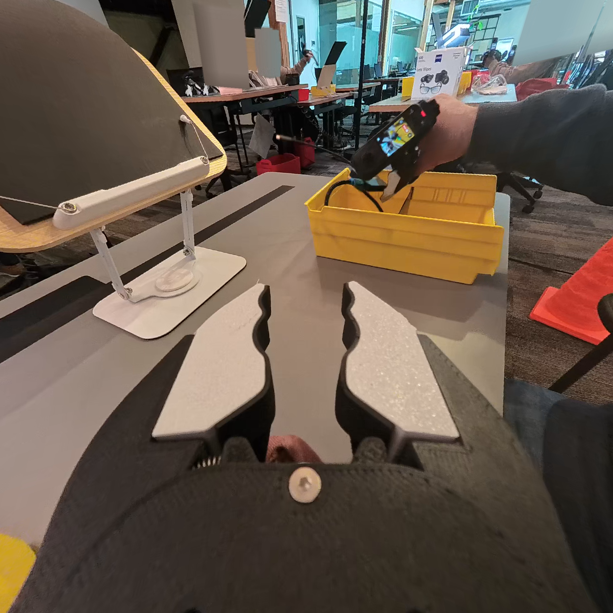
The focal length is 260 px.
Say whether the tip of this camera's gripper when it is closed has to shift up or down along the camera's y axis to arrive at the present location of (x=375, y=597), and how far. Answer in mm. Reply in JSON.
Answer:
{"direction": "down", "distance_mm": 52}

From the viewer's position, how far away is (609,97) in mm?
306

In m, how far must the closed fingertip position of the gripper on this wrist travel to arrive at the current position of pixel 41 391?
0.38

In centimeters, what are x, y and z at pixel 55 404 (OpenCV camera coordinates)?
(-29.0, 11.3, 29.7)

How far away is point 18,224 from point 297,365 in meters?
0.31

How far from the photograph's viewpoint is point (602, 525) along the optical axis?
192 mm

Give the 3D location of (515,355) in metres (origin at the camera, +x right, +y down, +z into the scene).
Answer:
(0.902, 0.213, 1.108)

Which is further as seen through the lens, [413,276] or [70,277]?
[70,277]

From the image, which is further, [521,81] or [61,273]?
[521,81]

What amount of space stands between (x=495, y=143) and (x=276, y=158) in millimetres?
2992

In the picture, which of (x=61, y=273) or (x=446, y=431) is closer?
(x=446, y=431)

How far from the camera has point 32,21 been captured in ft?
1.04

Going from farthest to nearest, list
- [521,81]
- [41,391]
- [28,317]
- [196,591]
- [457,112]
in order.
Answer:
[521,81] → [28,317] → [457,112] → [41,391] → [196,591]

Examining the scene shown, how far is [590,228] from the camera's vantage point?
1.84 meters

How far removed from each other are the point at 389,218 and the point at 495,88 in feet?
6.81

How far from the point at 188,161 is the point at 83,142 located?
0.374ft

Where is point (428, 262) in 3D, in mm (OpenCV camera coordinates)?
(190, -68, 401)

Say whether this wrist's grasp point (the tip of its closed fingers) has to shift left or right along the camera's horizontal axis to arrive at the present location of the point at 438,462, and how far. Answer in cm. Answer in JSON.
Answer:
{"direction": "right", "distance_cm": 2.8}

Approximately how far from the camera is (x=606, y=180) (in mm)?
331

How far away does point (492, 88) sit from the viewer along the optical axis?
1638mm

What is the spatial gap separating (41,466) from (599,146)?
0.72 metres

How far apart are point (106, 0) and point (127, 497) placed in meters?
8.57

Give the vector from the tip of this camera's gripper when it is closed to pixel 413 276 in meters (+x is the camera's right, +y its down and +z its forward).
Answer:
(0.177, -0.038, 0.283)

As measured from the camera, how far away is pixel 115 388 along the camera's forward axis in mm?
308

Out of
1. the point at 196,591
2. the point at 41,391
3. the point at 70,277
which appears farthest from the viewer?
the point at 70,277

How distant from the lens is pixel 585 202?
214.9 centimetres

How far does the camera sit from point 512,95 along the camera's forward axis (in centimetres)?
146.5
